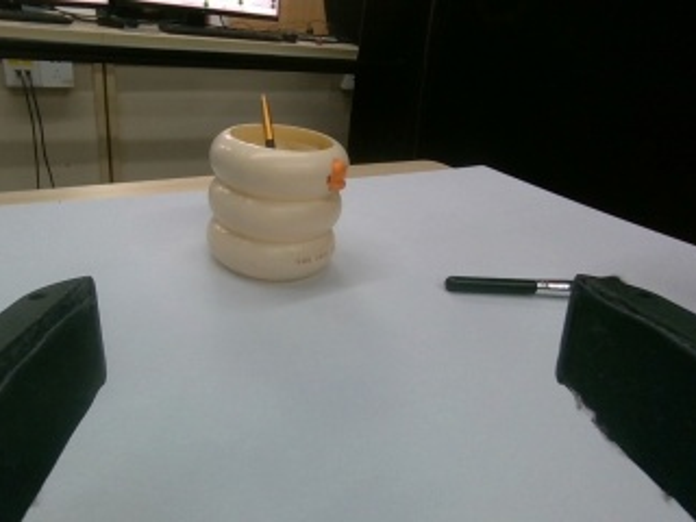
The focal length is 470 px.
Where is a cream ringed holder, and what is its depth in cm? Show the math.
Location: (275, 203)
Edges: (209, 199), (339, 206)
Apparent size = sqrt((339 - 209)**2 + (206 - 199)**2) = 130 px
Actual size ~ 9.5 cm
Depth = focal length * actual size / apparent size = 470 * 9.5 / 130 = 34.3 cm
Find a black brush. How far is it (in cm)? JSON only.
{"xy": [507, 286], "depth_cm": 37.2}
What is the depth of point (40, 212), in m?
0.417
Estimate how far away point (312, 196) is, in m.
0.326
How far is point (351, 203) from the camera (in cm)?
52.2
